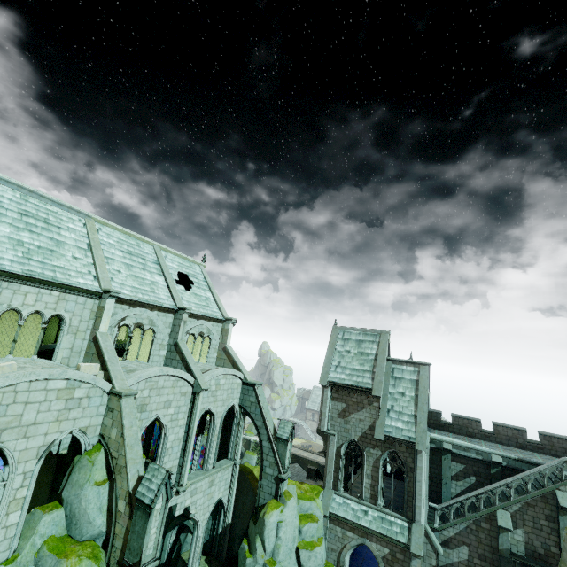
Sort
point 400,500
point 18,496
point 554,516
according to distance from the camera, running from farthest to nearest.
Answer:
point 400,500, point 554,516, point 18,496

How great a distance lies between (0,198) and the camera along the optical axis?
15969 mm

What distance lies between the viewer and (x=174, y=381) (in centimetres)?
1823

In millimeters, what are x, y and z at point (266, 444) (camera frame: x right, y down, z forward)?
(-1344, 12514, 22062)

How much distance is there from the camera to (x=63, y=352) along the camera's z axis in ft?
51.2

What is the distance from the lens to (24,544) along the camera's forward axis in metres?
11.5

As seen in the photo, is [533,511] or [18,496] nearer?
[18,496]

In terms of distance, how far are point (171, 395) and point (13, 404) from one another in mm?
8001

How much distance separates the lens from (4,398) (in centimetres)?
1102

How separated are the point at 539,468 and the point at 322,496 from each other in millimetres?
15569

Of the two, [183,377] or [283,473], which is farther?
[283,473]

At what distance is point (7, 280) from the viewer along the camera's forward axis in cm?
1353

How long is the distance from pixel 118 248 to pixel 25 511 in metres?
15.6

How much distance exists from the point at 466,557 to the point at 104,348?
27.7 m

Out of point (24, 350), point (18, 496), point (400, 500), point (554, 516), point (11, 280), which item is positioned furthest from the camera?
point (400, 500)

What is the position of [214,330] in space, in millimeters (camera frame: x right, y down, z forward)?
(-6365, 4312, 26281)

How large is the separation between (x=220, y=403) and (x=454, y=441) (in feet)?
64.0

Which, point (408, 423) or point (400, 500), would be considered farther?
point (400, 500)

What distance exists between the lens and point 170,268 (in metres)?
25.5

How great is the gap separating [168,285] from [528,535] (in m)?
30.6

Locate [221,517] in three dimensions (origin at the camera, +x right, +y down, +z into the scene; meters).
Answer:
(-4.90, 18.39, 22.25)

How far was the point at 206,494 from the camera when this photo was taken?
20.5 metres

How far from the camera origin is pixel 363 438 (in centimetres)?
2392
